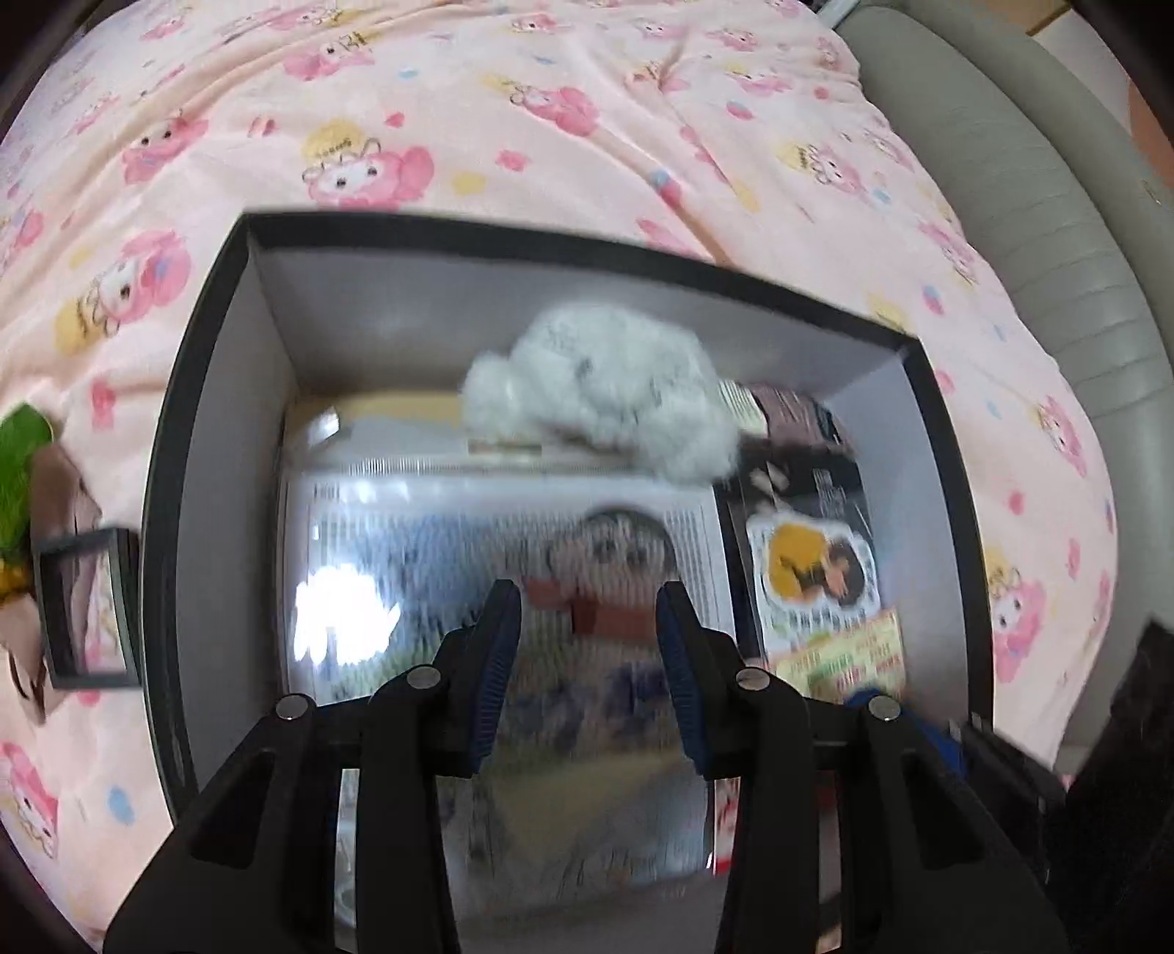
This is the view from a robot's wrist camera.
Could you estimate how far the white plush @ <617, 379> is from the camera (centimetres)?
14.4 cm
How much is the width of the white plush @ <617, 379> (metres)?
0.048 m
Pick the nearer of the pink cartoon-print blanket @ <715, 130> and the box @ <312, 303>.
the box
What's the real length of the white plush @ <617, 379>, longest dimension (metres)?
0.096 m
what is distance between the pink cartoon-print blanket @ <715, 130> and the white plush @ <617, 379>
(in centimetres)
32.2 cm
